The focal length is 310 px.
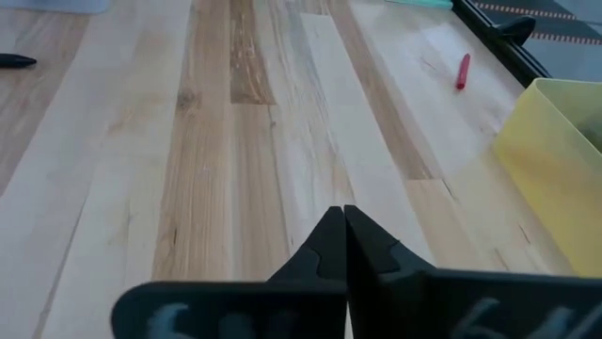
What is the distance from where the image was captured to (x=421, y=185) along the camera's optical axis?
246mm

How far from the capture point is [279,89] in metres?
0.288

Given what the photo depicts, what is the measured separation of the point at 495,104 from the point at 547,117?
0.119m

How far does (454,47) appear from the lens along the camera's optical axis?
1.363 ft

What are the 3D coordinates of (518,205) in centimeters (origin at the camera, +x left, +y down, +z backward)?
(-17.7, 2.9, -25.3)

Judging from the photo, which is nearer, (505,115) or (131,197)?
(131,197)

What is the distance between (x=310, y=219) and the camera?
20.8cm

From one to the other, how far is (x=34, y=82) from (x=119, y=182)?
12.6cm

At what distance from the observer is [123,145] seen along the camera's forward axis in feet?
0.713

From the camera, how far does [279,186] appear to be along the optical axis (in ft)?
0.724

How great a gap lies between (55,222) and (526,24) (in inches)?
22.32

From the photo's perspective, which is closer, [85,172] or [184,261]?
[184,261]

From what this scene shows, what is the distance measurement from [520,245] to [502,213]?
1.09 inches

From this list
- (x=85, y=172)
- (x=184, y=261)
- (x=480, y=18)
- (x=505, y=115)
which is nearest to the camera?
(x=184, y=261)

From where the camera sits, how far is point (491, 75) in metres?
0.384

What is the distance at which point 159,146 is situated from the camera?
0.730 feet

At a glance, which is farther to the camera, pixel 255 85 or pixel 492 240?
pixel 255 85

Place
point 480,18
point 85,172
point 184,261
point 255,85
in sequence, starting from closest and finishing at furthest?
point 184,261 < point 85,172 < point 255,85 < point 480,18

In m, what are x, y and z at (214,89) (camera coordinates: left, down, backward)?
(0.081, -0.072, -0.272)

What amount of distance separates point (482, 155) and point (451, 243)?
0.111 meters

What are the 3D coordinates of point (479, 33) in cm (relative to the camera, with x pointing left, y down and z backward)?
(-25.5, -20.2, -44.8)

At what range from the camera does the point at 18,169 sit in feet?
0.626

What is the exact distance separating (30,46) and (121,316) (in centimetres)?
33.8
